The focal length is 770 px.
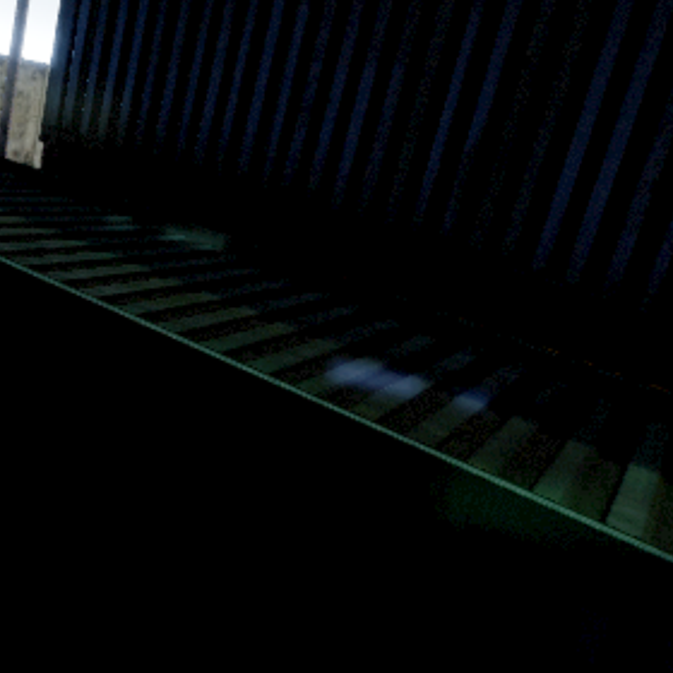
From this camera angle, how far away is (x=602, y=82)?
6566 millimetres

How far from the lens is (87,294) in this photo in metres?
3.94

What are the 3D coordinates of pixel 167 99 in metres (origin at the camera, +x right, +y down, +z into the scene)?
(-1.96, -2.73, 8.50)

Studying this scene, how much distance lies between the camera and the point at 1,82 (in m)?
18.4

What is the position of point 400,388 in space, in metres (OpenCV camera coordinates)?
(0.32, 0.26, 4.17)

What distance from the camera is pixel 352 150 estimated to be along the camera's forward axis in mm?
7622

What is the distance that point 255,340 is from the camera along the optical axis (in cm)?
431

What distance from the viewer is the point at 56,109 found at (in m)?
9.18

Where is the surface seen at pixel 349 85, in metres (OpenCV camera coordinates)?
(0.10, -2.52, 7.55)

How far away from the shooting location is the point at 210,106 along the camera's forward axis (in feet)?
27.1

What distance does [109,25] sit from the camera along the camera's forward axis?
8.73 meters

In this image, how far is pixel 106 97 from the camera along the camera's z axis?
887cm

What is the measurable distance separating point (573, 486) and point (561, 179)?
3987mm
